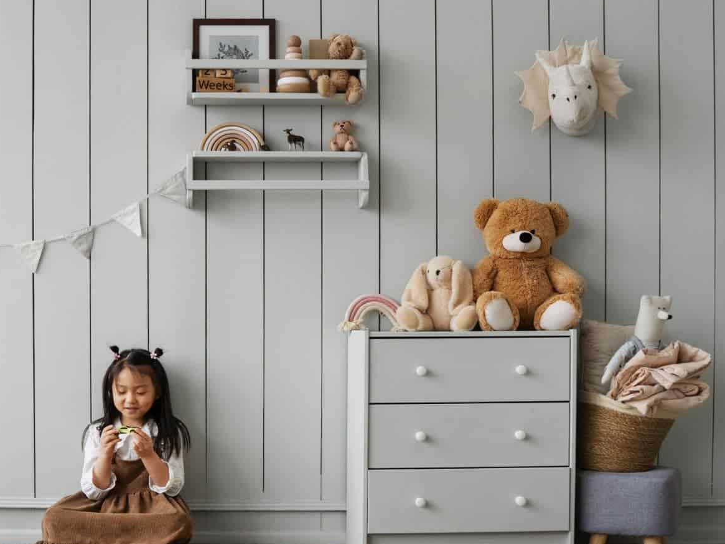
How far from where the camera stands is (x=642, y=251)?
9.40 ft

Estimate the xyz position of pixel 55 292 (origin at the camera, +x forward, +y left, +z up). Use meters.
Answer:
(2.69, 0.95, -0.06)

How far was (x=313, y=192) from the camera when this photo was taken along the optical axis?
9.05ft

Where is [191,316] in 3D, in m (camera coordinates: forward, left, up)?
(2.72, 0.53, -0.14)

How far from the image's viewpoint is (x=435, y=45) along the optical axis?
111 inches

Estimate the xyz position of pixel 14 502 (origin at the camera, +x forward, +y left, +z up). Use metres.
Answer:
(2.66, 1.07, -0.71)

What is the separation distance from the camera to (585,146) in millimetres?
2858

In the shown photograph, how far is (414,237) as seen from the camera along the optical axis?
279 centimetres

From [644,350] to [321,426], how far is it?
982mm

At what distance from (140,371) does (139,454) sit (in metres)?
0.26

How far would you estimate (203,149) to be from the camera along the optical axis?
2673mm

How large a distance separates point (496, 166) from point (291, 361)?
0.89m

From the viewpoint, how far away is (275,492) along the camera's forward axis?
273 cm

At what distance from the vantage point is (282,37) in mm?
2761

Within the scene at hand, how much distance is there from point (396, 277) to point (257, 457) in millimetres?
706

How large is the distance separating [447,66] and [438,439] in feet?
3.82

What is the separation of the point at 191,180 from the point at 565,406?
4.15ft

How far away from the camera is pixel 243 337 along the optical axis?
8.95 ft
